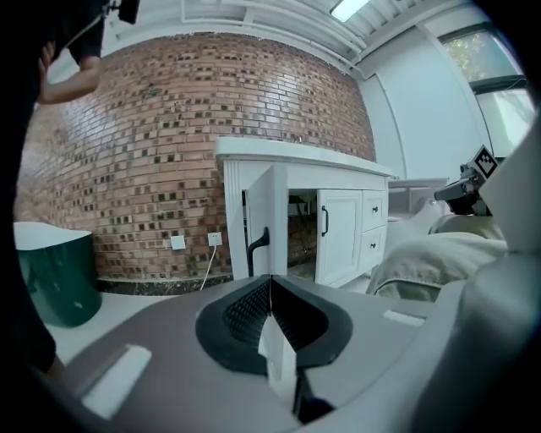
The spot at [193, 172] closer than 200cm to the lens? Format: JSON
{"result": true}
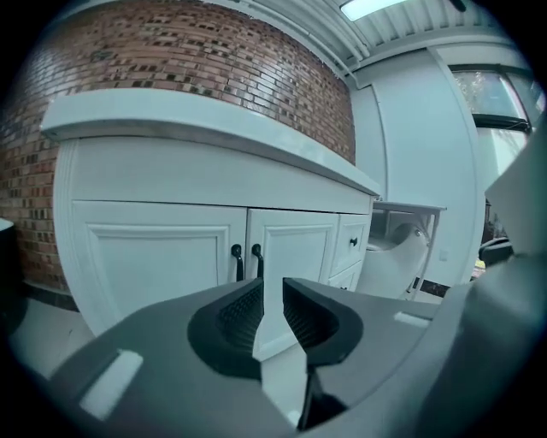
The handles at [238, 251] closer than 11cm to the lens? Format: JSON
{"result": false}
